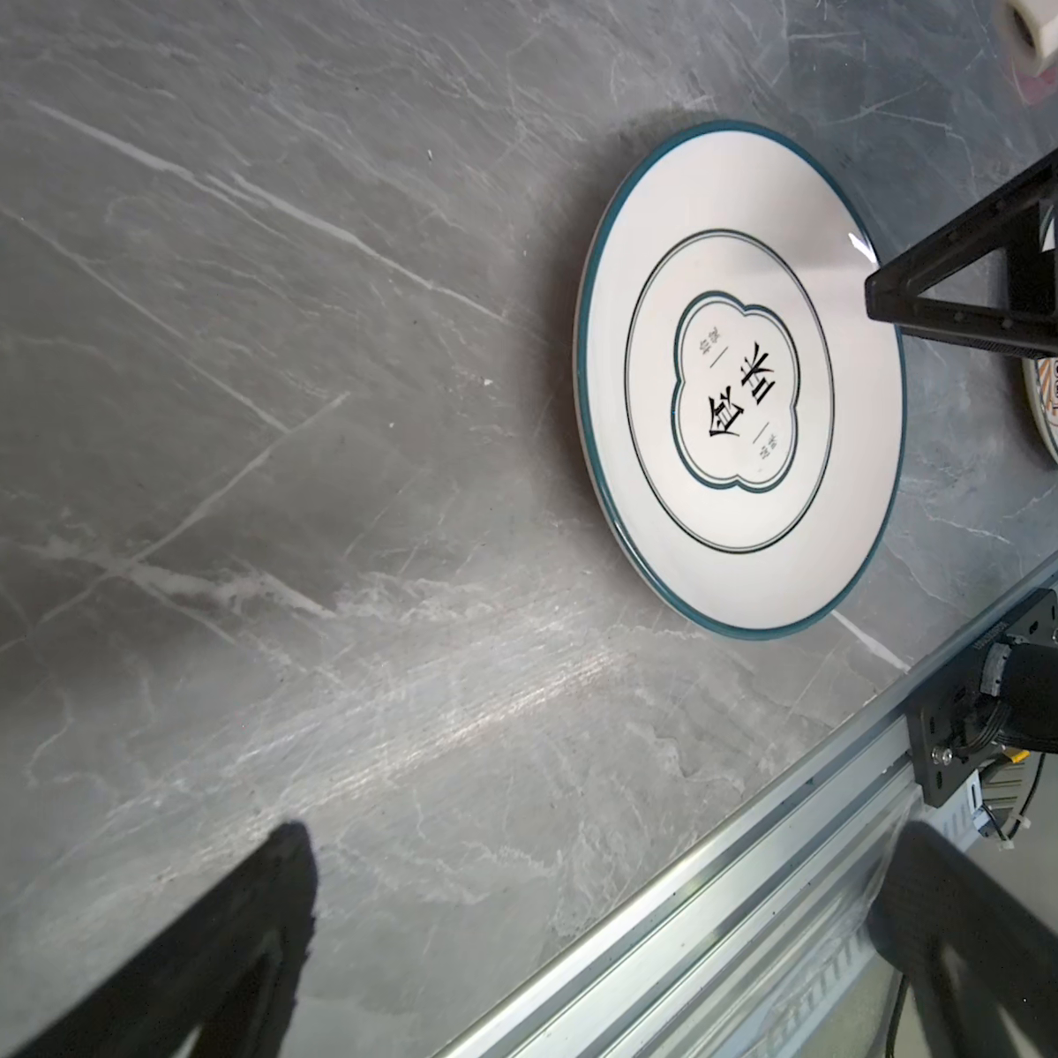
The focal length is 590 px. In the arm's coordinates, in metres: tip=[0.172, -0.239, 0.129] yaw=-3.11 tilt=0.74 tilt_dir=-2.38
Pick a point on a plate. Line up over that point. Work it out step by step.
Plate: pixel (737, 365)
Going straight down, the gripper lands at: (394, 691)
Error right in the image ≈ 0.150 m
Error up in the image ≈ 0.116 m
Image right, in the arm's axes = (cos(yaw), sin(yaw)) = (cos(-3.11), sin(-3.11)) = (-1.000, -0.032)
Image up, in the arm's axes = (-sin(yaw), cos(yaw)) = (0.032, -1.000)
Move = error right × image right + error up × image up = 0.150 × (-1.000, -0.032) + 0.116 × (0.032, -1.000) = (-0.146, -0.121) m
Goal = tip + move = (0.172, -0.239) + (-0.146, -0.121) = (0.026, -0.360) m
Distance to move = √((-0.146)² + (-0.121)²) = 0.190 m
Lined up already (within 0.02 m)? 0.190 ≥ 0.02, so no
